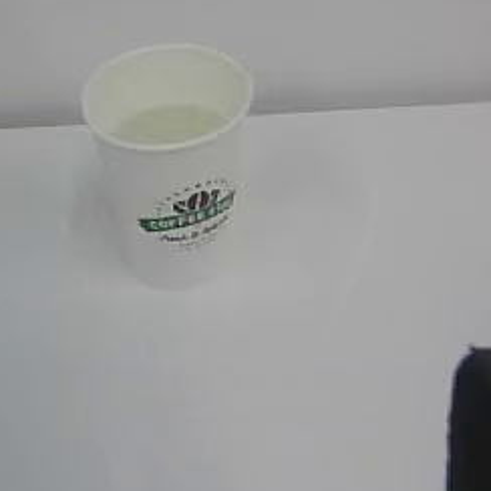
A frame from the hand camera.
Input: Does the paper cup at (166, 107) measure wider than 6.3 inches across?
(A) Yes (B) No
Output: (B)
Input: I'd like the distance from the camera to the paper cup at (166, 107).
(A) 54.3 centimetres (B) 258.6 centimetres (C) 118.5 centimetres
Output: (A)
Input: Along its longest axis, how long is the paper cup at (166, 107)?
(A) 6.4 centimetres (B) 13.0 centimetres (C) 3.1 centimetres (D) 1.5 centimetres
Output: (B)
